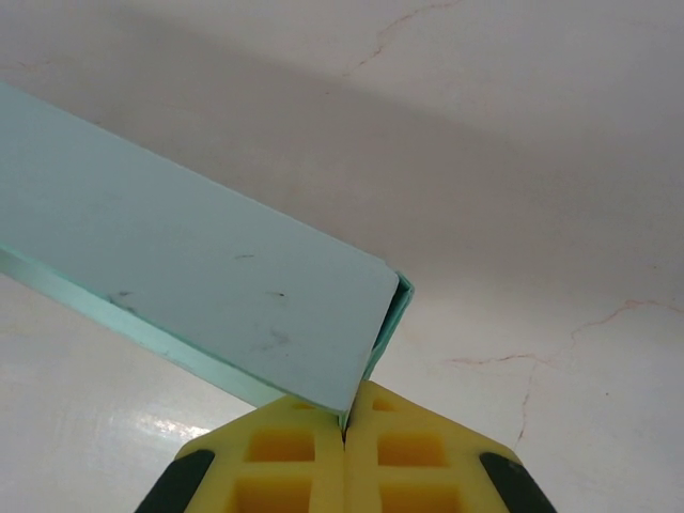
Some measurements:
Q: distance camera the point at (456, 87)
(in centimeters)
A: 19.6 cm
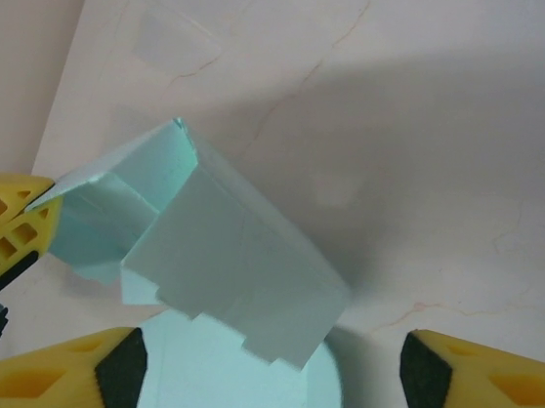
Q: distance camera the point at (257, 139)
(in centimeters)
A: 28.0 cm
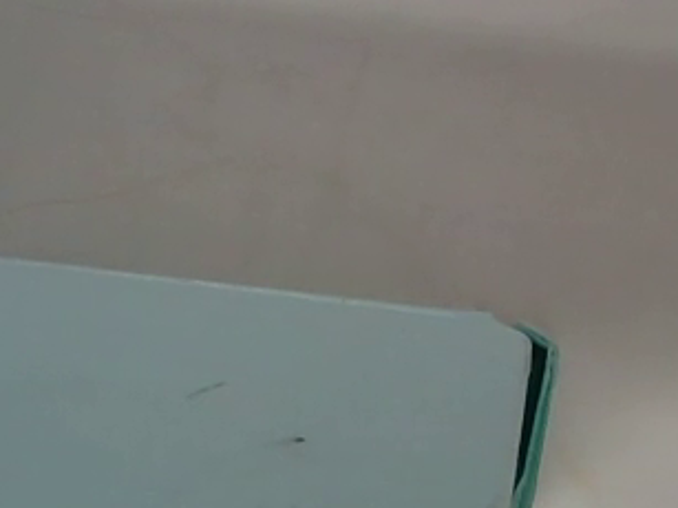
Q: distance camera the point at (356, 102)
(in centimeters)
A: 20.6 cm
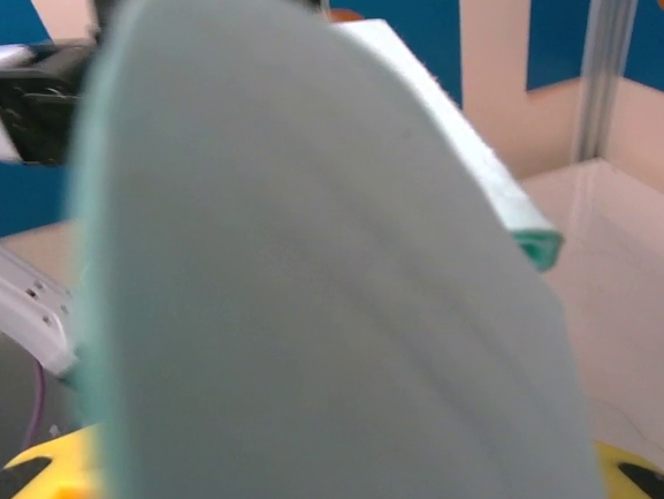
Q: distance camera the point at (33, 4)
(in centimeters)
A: 52.2 cm
